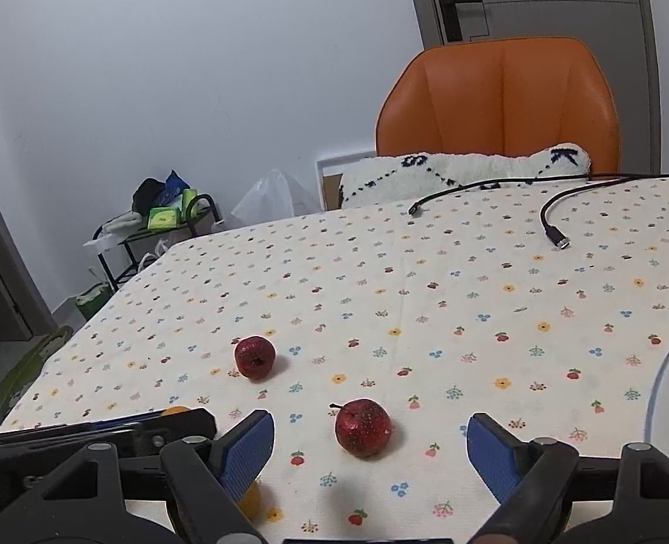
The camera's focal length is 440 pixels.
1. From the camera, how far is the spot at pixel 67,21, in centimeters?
roughly 157.3 cm
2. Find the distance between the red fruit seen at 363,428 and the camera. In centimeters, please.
roughly 17.8 cm
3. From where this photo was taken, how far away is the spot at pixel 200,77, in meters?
roughly 1.634 m
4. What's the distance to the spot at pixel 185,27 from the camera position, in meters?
roughly 1.529 m
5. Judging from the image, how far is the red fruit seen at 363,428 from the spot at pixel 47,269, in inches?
roughly 111.0 in
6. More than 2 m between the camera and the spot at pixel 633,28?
no
